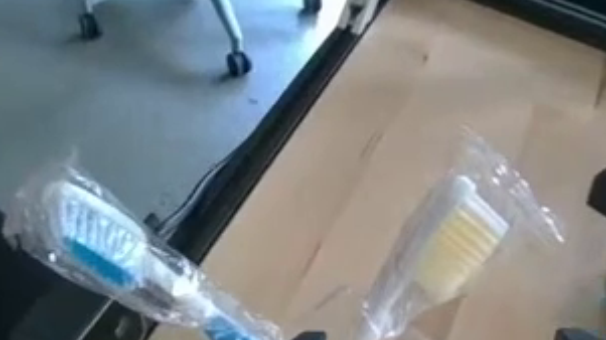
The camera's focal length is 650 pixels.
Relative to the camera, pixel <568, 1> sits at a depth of 0.567 m.
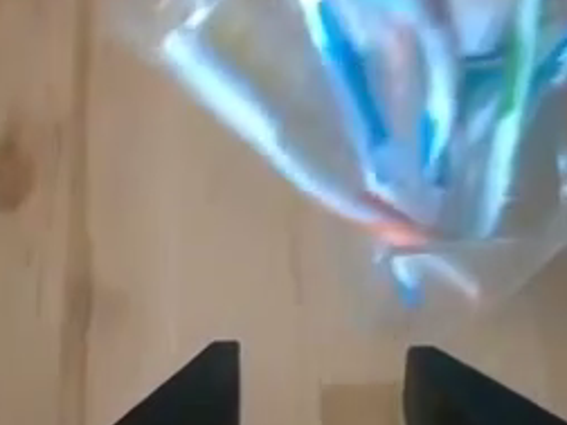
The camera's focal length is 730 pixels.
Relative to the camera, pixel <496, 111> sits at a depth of 0.225 m.
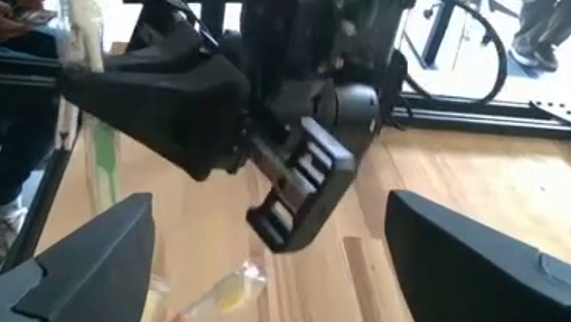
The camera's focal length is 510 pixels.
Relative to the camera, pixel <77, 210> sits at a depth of 0.521 m.
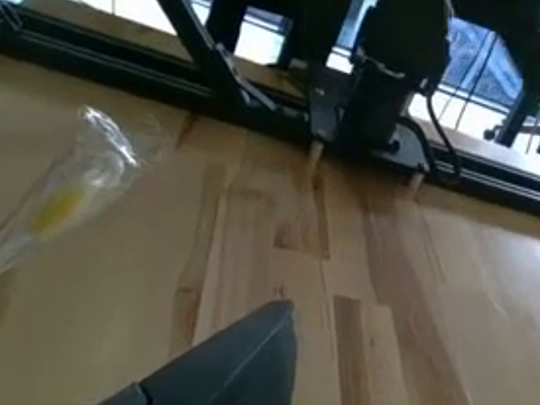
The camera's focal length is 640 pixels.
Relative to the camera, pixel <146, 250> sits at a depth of 0.431 m.
